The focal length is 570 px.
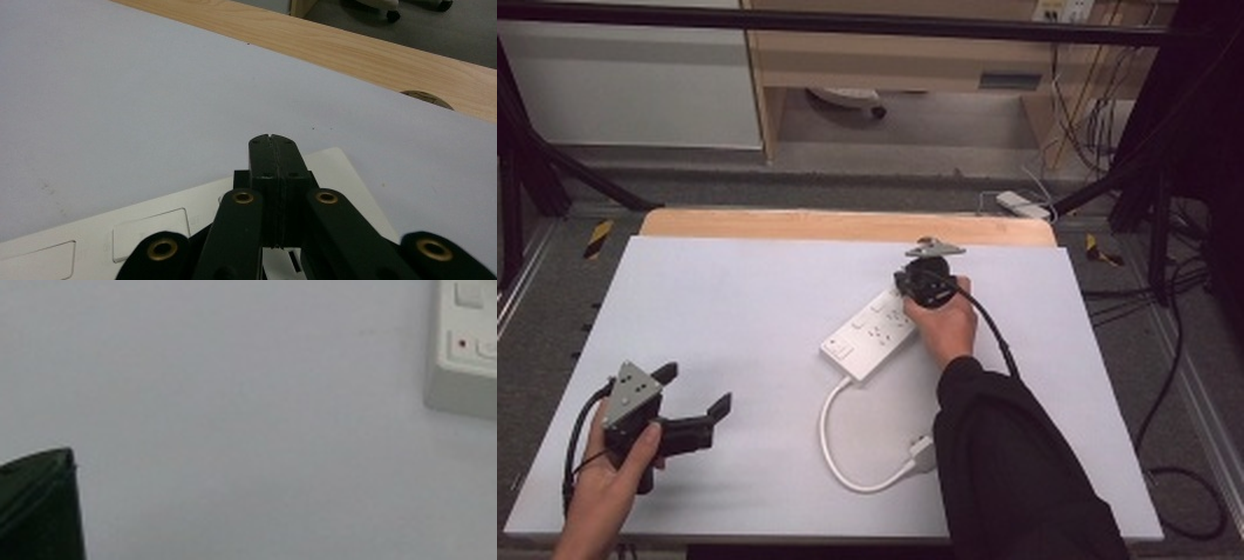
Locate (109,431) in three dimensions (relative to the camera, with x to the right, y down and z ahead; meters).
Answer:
(-0.061, 0.005, 0.257)

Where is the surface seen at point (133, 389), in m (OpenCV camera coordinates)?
(-0.056, -0.015, 0.282)

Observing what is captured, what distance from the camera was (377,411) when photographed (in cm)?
27.3

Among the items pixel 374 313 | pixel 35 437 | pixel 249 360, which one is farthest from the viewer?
pixel 374 313

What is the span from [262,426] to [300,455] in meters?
0.025

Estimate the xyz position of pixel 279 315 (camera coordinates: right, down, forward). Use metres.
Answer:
(0.018, -0.062, 0.341)

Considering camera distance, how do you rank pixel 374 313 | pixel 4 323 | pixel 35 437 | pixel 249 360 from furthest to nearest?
pixel 374 313
pixel 4 323
pixel 249 360
pixel 35 437

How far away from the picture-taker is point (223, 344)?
31.5 cm

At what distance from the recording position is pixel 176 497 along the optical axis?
227 mm

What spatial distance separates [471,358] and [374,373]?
0.168ft

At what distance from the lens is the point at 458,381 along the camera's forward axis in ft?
0.861

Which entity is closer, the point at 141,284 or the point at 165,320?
the point at 165,320

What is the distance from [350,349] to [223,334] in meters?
0.071

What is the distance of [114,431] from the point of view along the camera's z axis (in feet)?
0.844

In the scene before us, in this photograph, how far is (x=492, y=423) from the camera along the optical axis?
0.268m

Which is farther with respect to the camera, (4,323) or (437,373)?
(4,323)

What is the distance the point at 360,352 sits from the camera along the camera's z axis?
31.3 cm

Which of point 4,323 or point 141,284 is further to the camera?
point 141,284

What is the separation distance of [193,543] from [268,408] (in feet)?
0.283

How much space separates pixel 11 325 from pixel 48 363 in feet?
0.149

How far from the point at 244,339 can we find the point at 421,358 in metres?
0.098

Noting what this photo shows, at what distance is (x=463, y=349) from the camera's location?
0.270 meters

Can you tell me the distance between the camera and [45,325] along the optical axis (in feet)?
1.066
